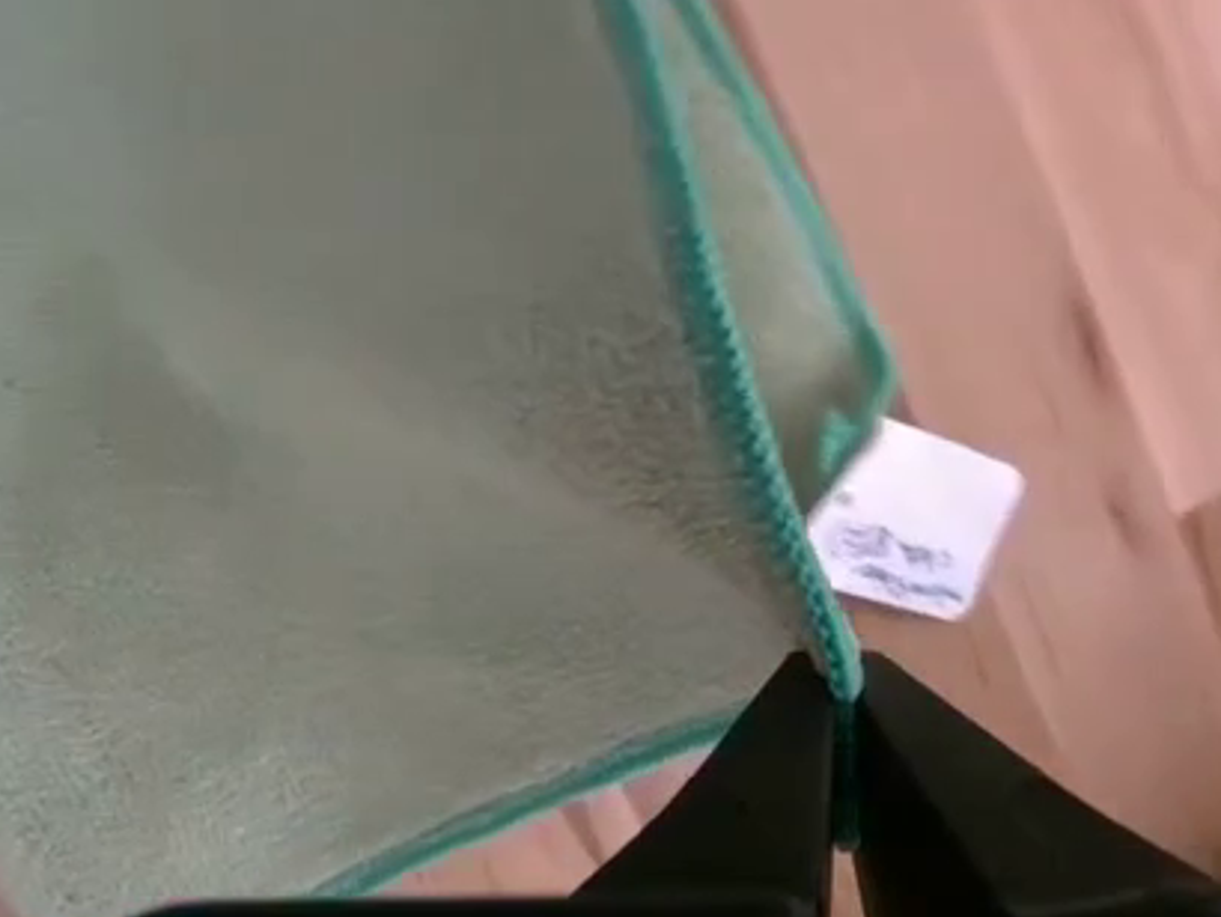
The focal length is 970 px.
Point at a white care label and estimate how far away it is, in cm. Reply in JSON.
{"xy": [915, 534], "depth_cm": 20.2}
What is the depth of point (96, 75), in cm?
16.8
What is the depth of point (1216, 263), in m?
0.202
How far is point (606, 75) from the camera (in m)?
0.174
